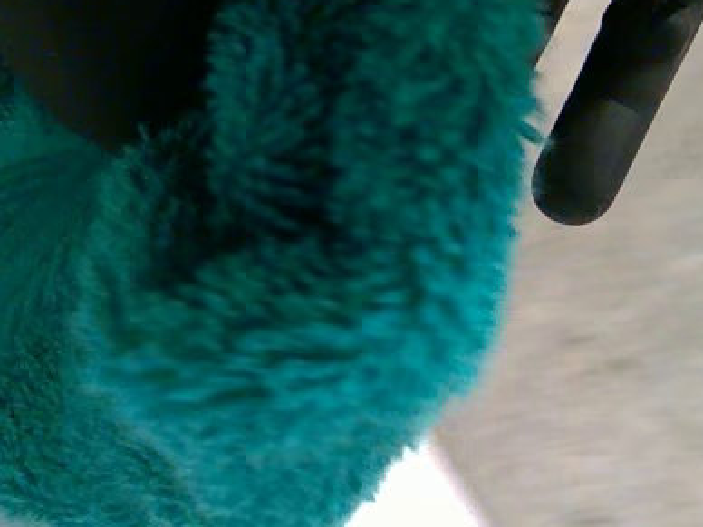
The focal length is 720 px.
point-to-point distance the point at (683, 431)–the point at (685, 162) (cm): 20.9
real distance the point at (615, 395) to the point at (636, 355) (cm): 3.5
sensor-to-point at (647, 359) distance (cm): 55.3
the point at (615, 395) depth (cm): 55.8
